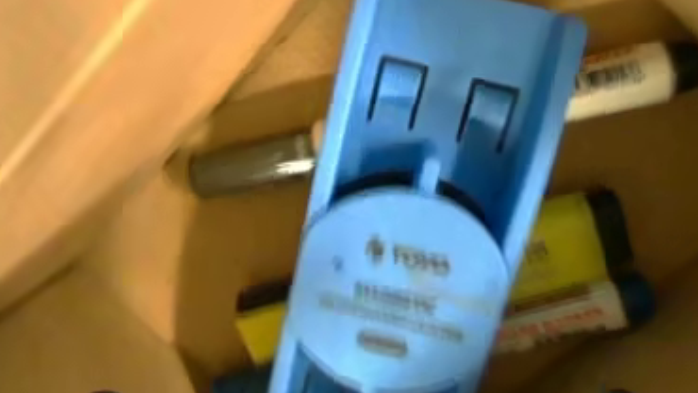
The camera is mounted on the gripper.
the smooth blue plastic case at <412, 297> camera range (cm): 15
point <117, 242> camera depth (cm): 20
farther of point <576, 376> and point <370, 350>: point <576, 376>
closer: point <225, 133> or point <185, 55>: point <185, 55>
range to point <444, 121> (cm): 14
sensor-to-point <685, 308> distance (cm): 17
